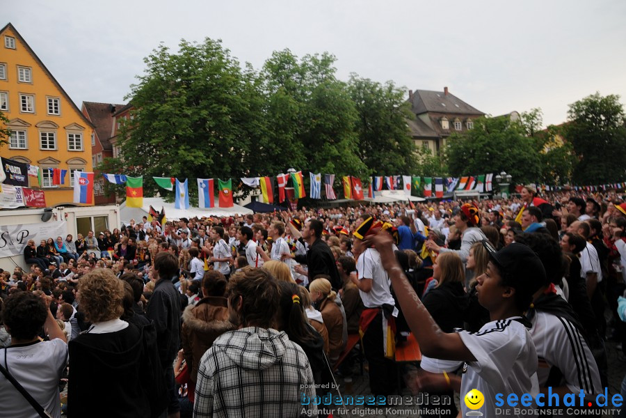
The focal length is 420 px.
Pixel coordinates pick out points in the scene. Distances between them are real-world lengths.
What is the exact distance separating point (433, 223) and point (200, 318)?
522 inches

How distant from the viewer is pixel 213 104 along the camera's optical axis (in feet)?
89.0

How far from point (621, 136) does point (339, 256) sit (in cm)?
5695

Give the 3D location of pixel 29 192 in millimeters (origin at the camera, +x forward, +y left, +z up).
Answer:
(19531, 13176, 760)

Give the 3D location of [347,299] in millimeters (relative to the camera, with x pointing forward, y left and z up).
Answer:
(5453, -447, -1178)

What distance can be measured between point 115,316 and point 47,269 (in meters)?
15.1

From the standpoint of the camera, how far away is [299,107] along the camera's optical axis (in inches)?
1284

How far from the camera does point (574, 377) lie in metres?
2.12

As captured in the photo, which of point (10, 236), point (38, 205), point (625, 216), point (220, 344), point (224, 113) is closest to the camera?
point (220, 344)

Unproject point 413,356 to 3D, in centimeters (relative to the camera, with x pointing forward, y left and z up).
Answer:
(450, -108, -158)

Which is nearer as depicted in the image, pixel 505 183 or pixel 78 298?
pixel 78 298

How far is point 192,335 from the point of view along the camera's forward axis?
341cm

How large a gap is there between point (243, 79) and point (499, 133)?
94.5 ft

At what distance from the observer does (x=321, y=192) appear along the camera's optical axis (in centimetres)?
3559

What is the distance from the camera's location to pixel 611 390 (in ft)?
14.0

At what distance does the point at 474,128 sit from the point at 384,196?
1842cm

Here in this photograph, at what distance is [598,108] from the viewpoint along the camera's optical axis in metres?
51.4

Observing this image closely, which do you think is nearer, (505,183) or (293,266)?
(293,266)

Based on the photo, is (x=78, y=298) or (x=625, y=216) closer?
(x=78, y=298)

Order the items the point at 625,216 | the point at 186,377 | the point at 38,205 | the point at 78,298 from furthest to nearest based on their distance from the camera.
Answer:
the point at 38,205 → the point at 625,216 → the point at 186,377 → the point at 78,298

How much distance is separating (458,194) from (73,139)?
37517 millimetres

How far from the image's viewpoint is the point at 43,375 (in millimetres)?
2631

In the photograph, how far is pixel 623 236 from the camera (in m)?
5.38
